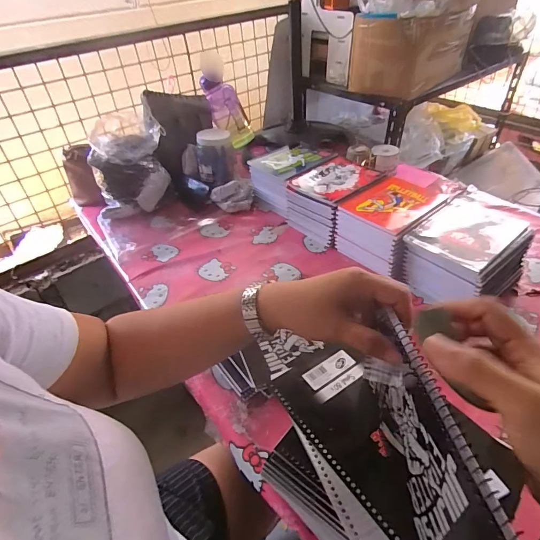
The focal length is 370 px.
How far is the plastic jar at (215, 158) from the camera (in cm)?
110.3
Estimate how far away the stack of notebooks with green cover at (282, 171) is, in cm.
104.1
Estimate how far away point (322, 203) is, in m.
0.888
